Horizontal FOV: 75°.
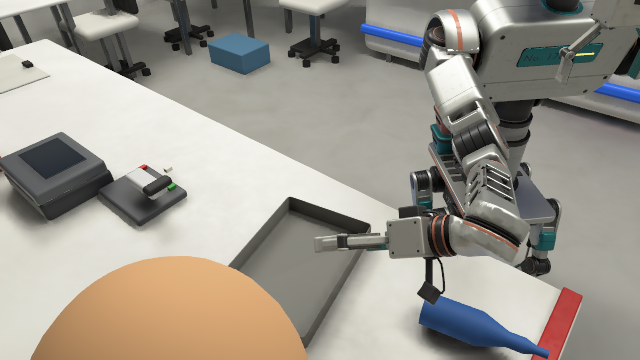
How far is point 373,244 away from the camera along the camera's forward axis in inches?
25.65

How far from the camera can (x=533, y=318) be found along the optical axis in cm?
87.4

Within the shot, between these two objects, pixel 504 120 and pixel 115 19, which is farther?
pixel 115 19

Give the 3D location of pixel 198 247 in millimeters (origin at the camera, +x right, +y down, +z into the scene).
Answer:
(-304, 169, 1051)

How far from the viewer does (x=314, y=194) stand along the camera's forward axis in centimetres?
119.4

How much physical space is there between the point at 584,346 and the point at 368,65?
264.1 cm

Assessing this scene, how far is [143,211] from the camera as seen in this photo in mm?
1122

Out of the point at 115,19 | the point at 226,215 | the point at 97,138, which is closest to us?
the point at 226,215

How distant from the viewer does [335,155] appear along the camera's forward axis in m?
2.618

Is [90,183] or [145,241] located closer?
[145,241]

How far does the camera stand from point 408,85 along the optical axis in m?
3.308

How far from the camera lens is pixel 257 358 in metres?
0.237

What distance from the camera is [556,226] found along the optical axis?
1.528m

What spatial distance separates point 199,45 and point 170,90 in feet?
3.018

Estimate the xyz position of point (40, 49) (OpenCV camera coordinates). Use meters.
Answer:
(-1.389, -0.649, 2.089)

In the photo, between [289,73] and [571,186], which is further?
[289,73]

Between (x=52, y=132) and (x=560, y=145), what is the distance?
270.9 cm

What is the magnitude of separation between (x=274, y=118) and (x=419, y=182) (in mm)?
1570

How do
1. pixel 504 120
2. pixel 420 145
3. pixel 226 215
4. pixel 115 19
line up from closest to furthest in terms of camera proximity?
pixel 226 215 < pixel 504 120 < pixel 420 145 < pixel 115 19

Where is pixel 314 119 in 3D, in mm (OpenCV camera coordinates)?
(-39, -425, 2954)

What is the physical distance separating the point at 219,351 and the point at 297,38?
4.184 meters

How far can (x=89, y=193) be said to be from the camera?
1.186 meters

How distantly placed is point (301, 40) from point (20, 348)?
3679 millimetres
